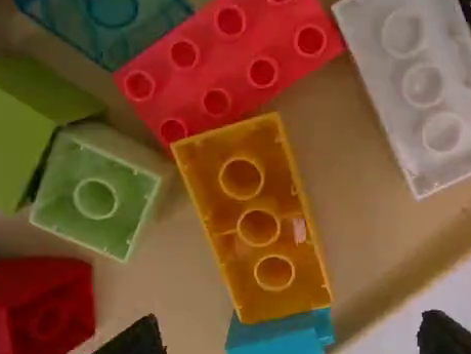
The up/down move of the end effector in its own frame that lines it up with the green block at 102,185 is 2 cm up.
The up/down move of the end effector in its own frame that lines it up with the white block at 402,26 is 6 cm up.
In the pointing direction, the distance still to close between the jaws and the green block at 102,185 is 4 cm.
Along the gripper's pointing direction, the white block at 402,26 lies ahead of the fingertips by 5 cm.
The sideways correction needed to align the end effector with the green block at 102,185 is 6 cm left.
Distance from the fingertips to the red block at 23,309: 9 cm.
